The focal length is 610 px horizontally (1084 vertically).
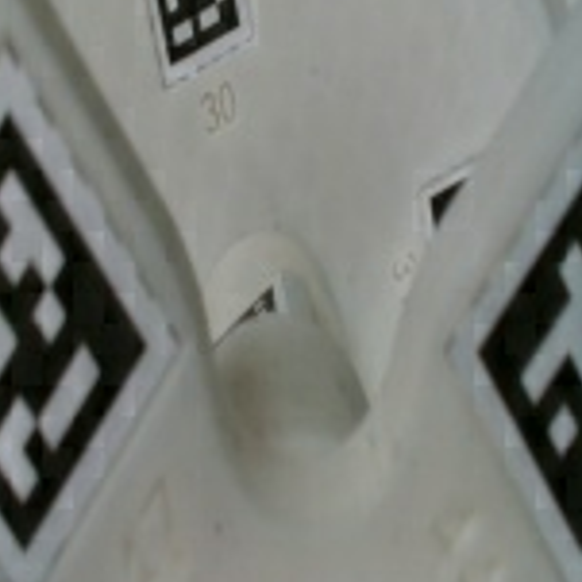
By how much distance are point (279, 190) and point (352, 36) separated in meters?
0.03

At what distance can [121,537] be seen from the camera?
2.41 inches

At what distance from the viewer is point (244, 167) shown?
0.555ft

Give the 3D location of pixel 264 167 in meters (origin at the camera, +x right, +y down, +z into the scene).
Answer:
(-0.008, -0.019, 0.169)

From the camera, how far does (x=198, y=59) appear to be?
164mm

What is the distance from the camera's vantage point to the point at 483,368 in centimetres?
5.7

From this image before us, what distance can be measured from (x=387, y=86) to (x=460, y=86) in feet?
0.07

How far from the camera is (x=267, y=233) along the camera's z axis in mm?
172

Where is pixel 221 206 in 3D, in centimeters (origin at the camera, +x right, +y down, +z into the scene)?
(-1.9, -1.3, 17.0)

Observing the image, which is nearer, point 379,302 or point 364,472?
point 364,472

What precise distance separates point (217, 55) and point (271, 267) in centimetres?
3.6

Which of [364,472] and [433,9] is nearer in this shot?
[364,472]

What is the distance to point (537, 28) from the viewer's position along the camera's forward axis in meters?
0.17

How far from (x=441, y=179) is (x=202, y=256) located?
6.9 cm

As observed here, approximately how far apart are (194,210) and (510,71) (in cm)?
9.0

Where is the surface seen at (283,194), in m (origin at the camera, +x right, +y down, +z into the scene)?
(-0.002, -0.015, 0.171)

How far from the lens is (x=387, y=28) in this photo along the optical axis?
0.17 metres

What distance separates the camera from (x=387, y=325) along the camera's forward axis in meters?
0.18

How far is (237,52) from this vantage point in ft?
0.54

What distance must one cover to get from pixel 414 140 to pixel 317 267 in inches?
1.31
